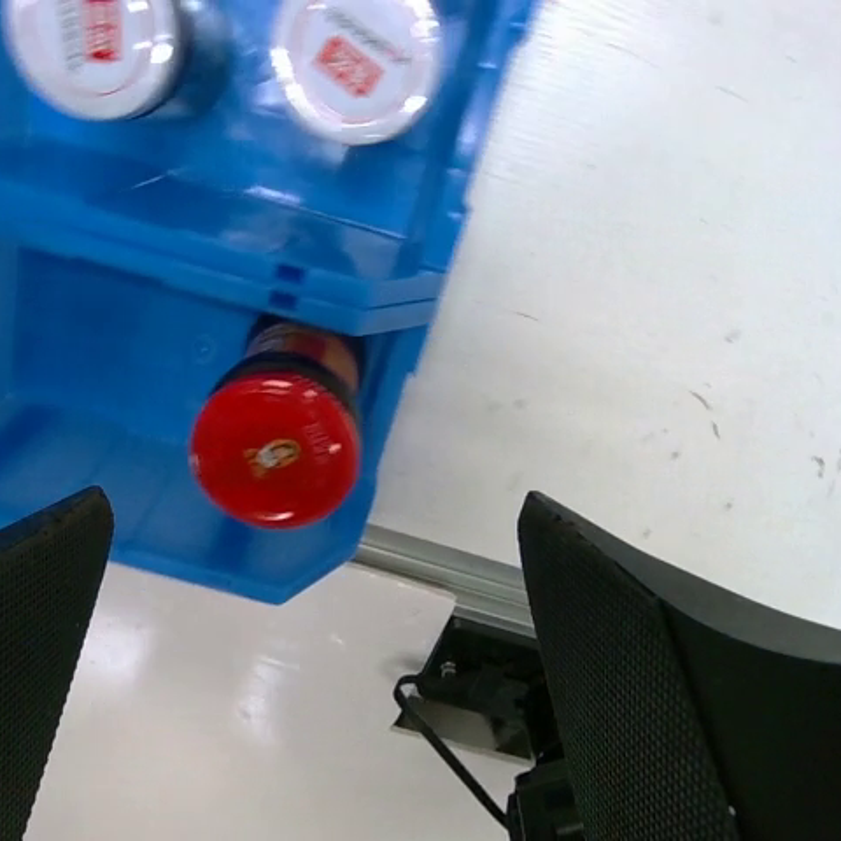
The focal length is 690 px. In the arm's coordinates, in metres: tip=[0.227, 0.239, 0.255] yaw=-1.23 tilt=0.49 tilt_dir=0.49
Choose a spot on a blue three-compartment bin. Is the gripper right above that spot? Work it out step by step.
Blue three-compartment bin: at (134, 244)
Going straight down, the gripper lands at: (354, 338)
Error right in the picture ≈ -0.085 m
Error up in the picture ≈ 0.035 m
Picture right, in the arm's axes = (cos(yaw), sin(yaw)) = (cos(-1.23), sin(-1.23)) = (0.334, -0.942)
Picture up, in the arm's axes = (-sin(yaw), cos(yaw)) = (0.942, 0.334)
Move = error right × picture right + error up × picture up = -0.085 × (0.334, -0.942) + 0.035 × (0.942, 0.334) = (0.005, 0.092) m
Goal = tip + move = (0.227, 0.239) + (0.005, 0.092) = (0.232, 0.331) m
Distance to move = √(0.005² + 0.092²) = 0.092 m
Lined up (within 0.02 m)? 0.092 ≥ 0.02, so no
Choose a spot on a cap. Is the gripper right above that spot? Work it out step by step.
Cap: at (354, 62)
Going straight down, the gripper lands at: (354, 338)
Error right in the picture ≈ -0.001 m
Error up in the picture ≈ 0.098 m
Picture right, in the arm's axes = (cos(yaw), sin(yaw)) = (cos(-1.23), sin(-1.23)) = (0.334, -0.942)
Picture up, in the arm's axes = (-sin(yaw), cos(yaw)) = (0.942, 0.334)
Move = error right × picture right + error up × picture up = -0.001 × (0.334, -0.942) + 0.098 × (0.942, 0.334) = (0.092, 0.034) m
Goal = tip + move = (0.227, 0.239) + (0.092, 0.034) = (0.319, 0.273) m
Distance to move = √(0.092² + 0.034²) = 0.098 m
Lined up (within 0.02 m)? 0.098 ≥ 0.02, so no
